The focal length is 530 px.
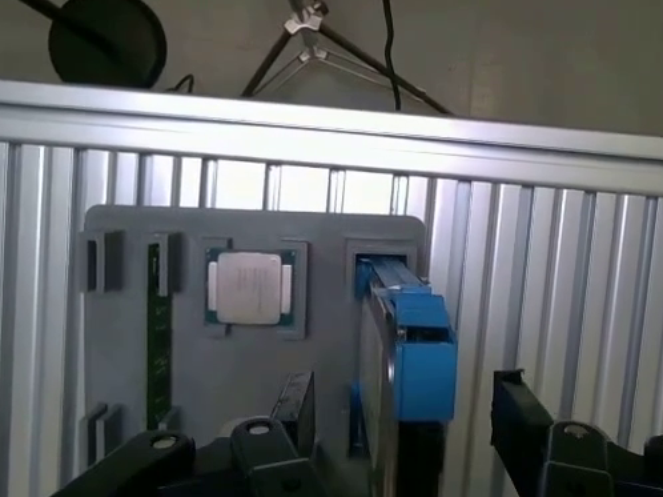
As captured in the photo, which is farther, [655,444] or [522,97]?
[522,97]

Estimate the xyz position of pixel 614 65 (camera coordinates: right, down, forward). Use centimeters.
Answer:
(61.3, -39.6, 108.9)

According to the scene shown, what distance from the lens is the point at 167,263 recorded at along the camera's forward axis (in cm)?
30.6

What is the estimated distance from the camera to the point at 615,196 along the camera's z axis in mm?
327

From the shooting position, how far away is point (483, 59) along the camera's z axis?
110.0 cm

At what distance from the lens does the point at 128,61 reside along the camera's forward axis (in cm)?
111.1

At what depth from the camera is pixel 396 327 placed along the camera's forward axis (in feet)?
0.60

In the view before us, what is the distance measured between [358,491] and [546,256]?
7.39 inches

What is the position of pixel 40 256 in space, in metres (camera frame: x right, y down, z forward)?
(-0.181, 0.005, 0.338)

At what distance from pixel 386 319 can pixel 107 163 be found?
22.5 cm

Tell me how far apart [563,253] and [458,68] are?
0.88m

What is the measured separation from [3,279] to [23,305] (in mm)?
21

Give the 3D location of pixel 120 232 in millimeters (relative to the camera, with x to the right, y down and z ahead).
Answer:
(-126, -10, 322)

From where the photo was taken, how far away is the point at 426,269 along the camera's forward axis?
0.33m

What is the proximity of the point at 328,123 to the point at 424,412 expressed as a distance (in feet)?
0.68

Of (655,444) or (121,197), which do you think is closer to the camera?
(655,444)

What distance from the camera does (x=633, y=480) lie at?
10.3 centimetres

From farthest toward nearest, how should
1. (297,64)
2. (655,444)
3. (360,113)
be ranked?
(297,64) > (360,113) > (655,444)

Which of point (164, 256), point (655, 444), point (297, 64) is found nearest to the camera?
point (655, 444)

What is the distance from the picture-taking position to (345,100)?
1090 millimetres

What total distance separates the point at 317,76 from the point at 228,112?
2.648 feet

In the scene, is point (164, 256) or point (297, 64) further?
point (297, 64)

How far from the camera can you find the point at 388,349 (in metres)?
0.18
